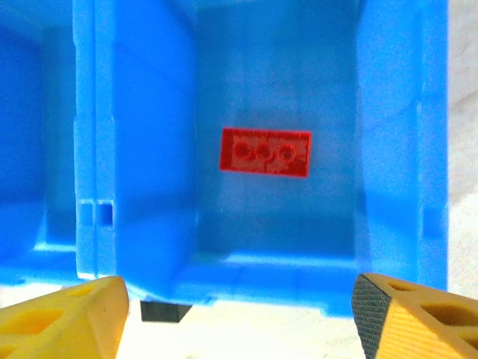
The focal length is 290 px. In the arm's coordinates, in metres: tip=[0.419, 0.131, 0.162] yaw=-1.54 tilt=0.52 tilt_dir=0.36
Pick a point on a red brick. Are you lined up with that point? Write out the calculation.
Red brick: at (265, 152)
Going straight down, the gripper lands at: (272, 229)
Error right in the image ≈ -0.002 m
Error up in the image ≈ 0.059 m
Image right, in the arm's axes = (cos(yaw), sin(yaw)) = (cos(-1.54), sin(-1.54)) = (0.031, -1.000)
Image up, in the arm's axes = (-sin(yaw), cos(yaw)) = (1.000, 0.031)
Move = error right × image right + error up × image up = -0.002 × (0.031, -1.000) + 0.059 × (1.000, 0.031) = (0.059, 0.004) m
Target = tip + move = (0.419, 0.131) + (0.059, 0.004) = (0.478, 0.135) m
Distance to move = √(0.059² + 0.004²) = 0.059 m
Lined up (within 0.02 m)? 0.059 ≥ 0.02, so no
